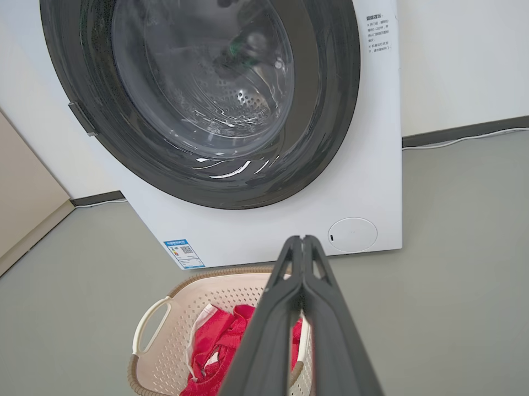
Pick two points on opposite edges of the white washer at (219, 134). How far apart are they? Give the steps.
Actual size ≈ 57.8 cm
Opposite edges: (90, 134), (400, 134)
Size in pixels = 400 - 90 = 310 px
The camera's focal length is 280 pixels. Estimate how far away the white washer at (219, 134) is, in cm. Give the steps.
Depth = focal length * actual size / size in pixels = 280 * 57.8 / 310 = 52.2 cm
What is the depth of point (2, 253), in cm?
116.0
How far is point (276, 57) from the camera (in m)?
0.43
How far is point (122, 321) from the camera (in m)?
0.74
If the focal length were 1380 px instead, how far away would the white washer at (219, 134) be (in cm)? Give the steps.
Depth = focal length * actual size / size in pixels = 1380 * 57.8 / 310 = 257.3 cm
